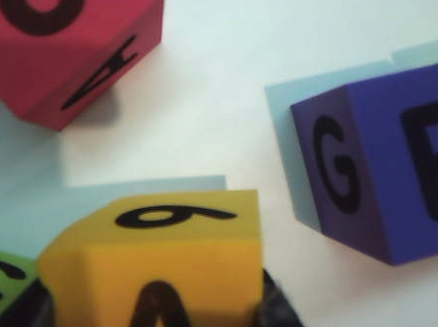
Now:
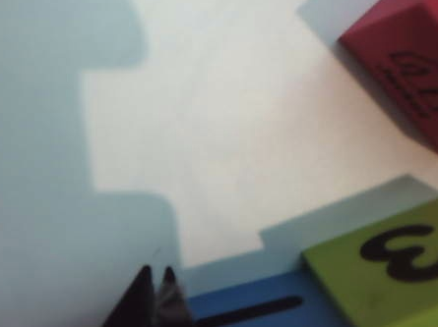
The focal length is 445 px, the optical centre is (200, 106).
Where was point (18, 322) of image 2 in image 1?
out of view
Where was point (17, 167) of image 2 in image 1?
out of view
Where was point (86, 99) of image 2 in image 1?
out of view
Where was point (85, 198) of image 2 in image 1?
out of view
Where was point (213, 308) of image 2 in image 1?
out of view
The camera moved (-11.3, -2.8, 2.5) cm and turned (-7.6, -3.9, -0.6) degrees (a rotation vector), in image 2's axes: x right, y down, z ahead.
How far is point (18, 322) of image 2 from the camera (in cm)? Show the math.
Same point in image 1: out of view, so can't triangulate
Depth by eye ≈ 13.6 cm
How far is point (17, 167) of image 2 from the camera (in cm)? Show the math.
Same point in image 1: out of view, so can't triangulate
Depth by eye ≈ 13.4 cm
